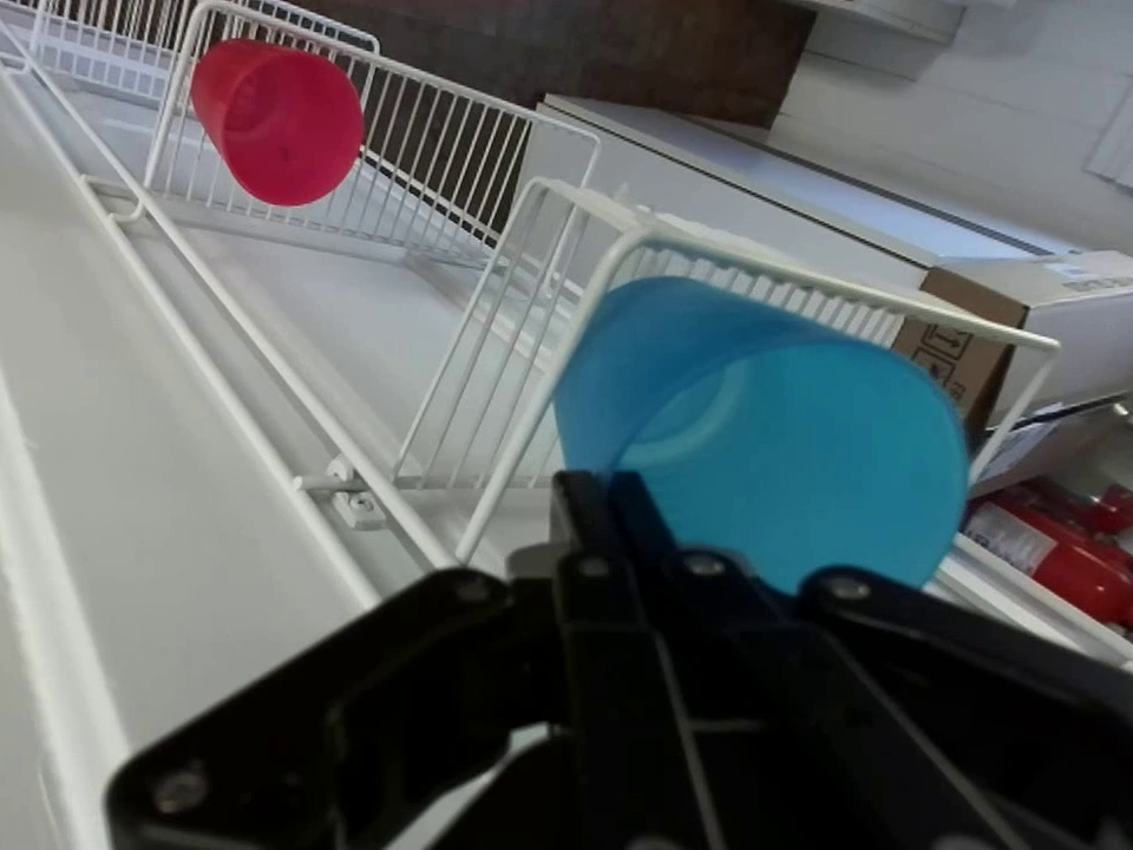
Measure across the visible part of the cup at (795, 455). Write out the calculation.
Real span ≈ 8.7 cm
Edge pixels: (563, 365), (959, 519)
Apparent span = √((959 − 563)² + (519 − 365)²) = 425 px
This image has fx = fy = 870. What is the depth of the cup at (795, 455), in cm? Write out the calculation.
Depth = focal length × real span ÷ apparent span = 870 × 8.7 ÷ 425 = 17.8 cm
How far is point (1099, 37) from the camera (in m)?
1.44
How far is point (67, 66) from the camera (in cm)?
83.4
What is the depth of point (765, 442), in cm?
20.4
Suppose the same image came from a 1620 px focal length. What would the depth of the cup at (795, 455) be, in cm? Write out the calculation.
Depth = focal length × real span ÷ apparent span = 1620 × 8.7 ÷ 425 = 33.2 cm
